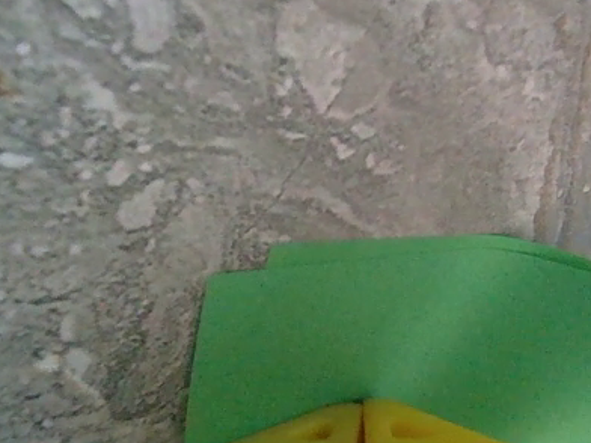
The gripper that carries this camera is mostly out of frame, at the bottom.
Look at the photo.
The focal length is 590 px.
Is the thin bright green paper sheet @ (579, 360) still farther away than 10 millimeters along the line the tool tip is pointing? yes
How far is the thin bright green paper sheet @ (579, 360) displaced sideways from the gripper fingers? Tell me briefly. It's 44 millimeters to the right.
